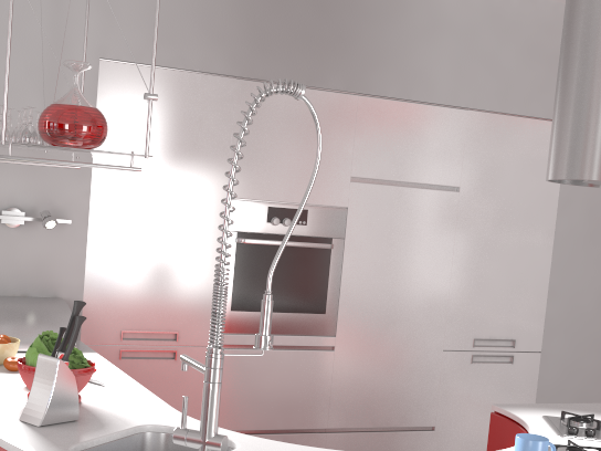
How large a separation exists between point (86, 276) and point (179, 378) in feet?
2.01

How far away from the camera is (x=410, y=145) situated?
4.64 meters

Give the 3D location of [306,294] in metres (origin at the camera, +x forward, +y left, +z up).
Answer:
(4.45, -0.03, -0.31)

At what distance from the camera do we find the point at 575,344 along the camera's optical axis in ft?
16.9

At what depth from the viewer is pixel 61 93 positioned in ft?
12.8

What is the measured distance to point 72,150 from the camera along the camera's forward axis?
299 centimetres

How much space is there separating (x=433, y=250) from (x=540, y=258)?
643 mm

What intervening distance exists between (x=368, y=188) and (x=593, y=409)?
1512 mm

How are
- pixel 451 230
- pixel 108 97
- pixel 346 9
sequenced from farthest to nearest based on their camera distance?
pixel 451 230, pixel 346 9, pixel 108 97

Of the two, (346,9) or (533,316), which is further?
(533,316)

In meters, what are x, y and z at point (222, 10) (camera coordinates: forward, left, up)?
(4.19, 0.33, 0.91)

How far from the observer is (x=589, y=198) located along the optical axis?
5126 millimetres

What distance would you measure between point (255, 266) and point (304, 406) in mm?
699

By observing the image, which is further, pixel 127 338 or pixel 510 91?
pixel 510 91

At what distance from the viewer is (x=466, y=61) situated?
15.6ft

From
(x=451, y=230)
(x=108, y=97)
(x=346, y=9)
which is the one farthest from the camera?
(x=451, y=230)

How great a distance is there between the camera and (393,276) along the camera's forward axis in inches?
183

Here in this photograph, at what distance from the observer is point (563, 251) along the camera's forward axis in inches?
200

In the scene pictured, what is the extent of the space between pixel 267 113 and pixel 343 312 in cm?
98

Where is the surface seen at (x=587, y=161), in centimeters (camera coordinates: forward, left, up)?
(269, -77, 17)

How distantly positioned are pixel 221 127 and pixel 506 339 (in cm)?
185

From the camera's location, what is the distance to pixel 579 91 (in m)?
2.74

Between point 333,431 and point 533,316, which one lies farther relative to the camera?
point 533,316
